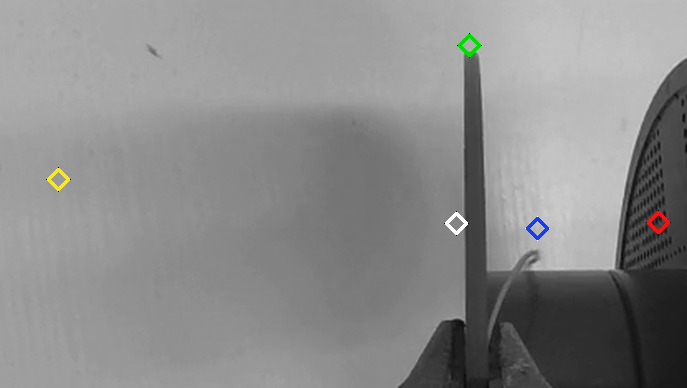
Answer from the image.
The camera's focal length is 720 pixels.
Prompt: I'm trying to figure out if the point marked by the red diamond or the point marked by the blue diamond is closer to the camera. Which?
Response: The point marked by the red diamond.

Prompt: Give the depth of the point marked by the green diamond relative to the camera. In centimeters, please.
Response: About 34.9 cm.

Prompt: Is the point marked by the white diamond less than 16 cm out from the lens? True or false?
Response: False.

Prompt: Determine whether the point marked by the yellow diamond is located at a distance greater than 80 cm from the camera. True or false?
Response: False.

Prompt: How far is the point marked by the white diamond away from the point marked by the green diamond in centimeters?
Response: About 8.7 cm.

